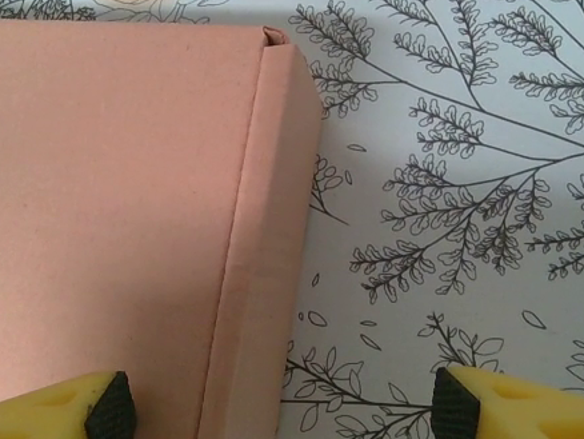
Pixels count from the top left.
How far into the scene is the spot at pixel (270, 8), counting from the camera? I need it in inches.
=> around 5.8 in
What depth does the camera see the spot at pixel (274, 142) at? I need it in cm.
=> around 10.0 cm
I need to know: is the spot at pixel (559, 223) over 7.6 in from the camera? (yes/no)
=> no
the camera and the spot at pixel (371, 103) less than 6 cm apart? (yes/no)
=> no
